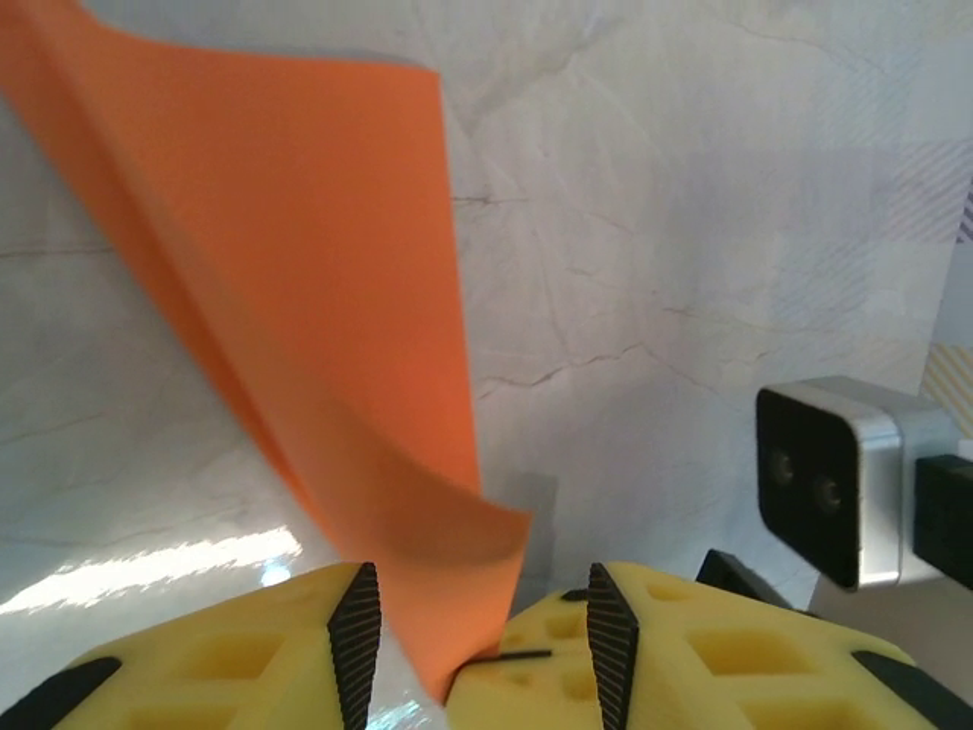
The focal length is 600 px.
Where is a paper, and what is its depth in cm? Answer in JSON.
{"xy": [306, 272], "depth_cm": 11.6}
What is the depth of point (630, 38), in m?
0.166
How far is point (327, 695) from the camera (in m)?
0.066
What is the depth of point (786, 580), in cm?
35.1
